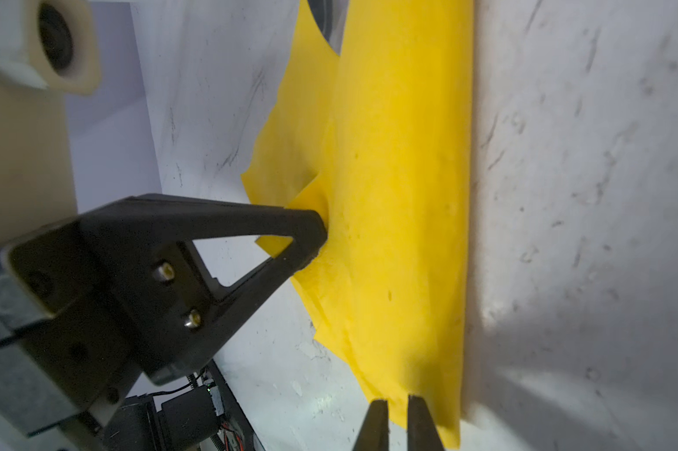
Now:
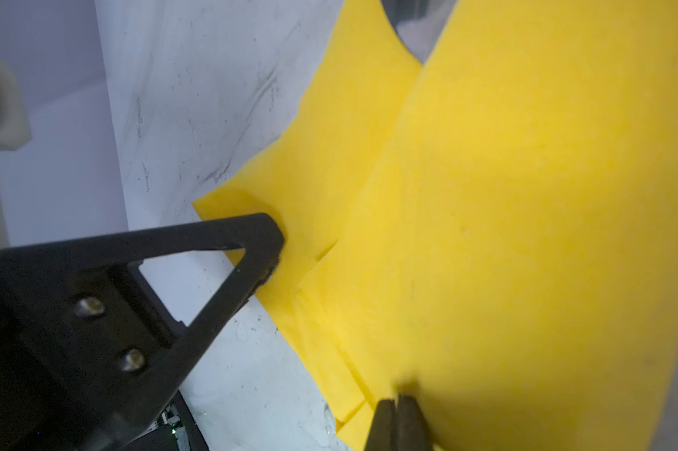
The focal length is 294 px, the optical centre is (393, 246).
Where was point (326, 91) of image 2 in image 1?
[291, 79]
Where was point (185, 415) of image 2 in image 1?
[217, 377]
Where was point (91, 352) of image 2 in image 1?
moved
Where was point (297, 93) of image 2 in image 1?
[277, 84]
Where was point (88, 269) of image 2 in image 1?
moved
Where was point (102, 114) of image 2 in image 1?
[143, 127]
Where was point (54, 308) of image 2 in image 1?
moved
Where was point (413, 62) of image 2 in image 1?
[334, 55]
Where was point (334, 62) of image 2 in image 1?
[294, 58]
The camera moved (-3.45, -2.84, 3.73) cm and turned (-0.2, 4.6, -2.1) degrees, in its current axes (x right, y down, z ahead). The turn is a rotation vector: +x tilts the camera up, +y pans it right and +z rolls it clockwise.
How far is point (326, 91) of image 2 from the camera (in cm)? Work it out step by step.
In image 1: (291, 79)
Lens distortion: small, but non-square pixels can throw off triangulation
Estimated depth: about 9.8 cm
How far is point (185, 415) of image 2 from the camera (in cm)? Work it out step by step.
In image 1: (217, 377)
Lens distortion: small, but non-square pixels can throw off triangulation
Estimated depth: about 32.9 cm
